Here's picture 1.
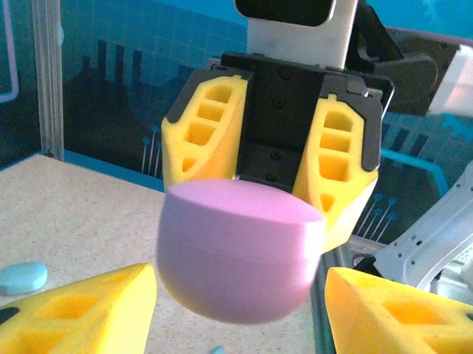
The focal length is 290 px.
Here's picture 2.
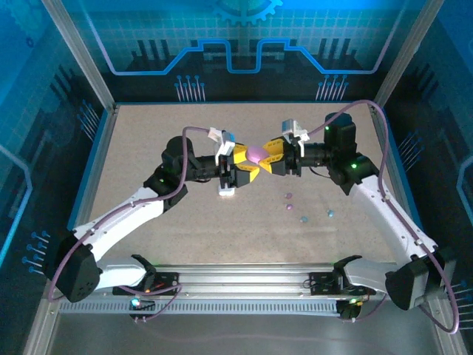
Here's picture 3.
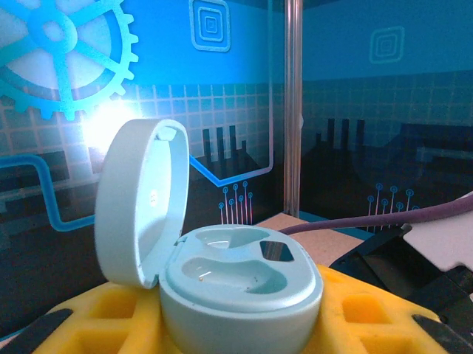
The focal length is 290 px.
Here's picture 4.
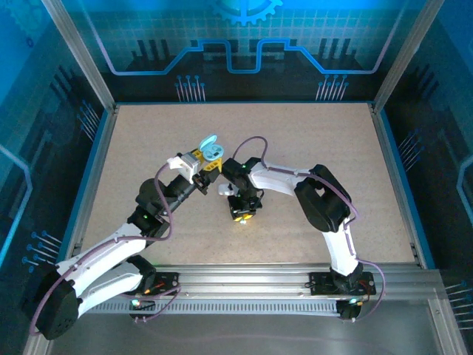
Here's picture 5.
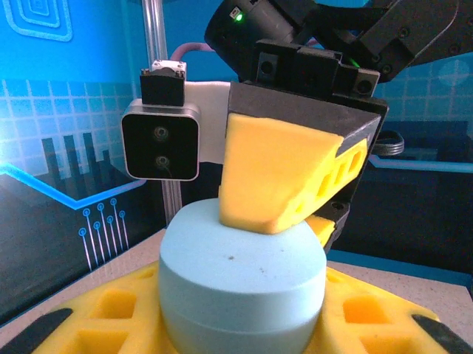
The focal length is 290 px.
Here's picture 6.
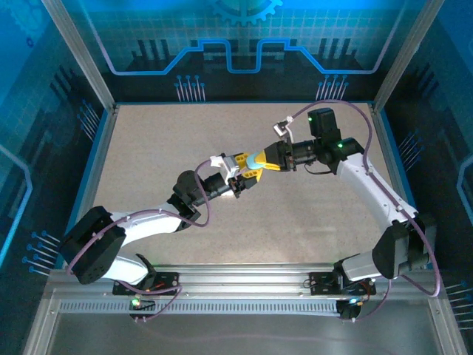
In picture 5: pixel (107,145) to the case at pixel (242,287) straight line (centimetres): 68.9
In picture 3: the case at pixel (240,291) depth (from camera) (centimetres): 5.7
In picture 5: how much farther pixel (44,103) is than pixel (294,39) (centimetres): 34.1
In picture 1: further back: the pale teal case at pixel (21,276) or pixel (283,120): pale teal case at pixel (21,276)
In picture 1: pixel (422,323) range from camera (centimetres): 6.6
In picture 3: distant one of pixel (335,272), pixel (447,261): pixel (447,261)
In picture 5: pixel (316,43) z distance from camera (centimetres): 22.7
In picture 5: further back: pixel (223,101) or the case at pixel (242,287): pixel (223,101)
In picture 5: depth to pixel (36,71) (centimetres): 52.0
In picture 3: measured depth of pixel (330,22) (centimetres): 74.8
